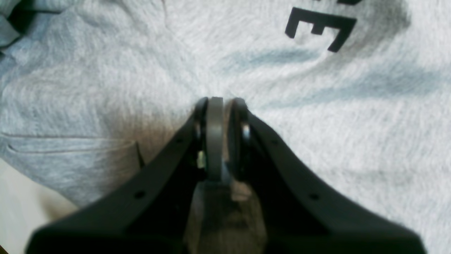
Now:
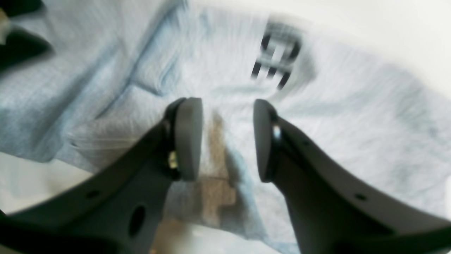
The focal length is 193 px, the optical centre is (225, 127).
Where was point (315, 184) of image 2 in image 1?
on the gripper
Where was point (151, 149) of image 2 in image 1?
on the gripper
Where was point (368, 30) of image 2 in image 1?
out of view
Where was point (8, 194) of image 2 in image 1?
out of view
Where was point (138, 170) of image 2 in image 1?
on the gripper
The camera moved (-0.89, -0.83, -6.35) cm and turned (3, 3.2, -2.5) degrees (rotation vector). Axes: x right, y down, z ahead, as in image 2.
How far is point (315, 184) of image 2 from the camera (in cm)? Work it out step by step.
In image 1: it moves with the camera, so can't triangulate
Depth by eye: about 6.4 cm
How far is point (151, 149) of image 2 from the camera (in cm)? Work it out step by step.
In image 1: it moves with the camera, so can't triangulate
Depth by eye: about 7.7 cm
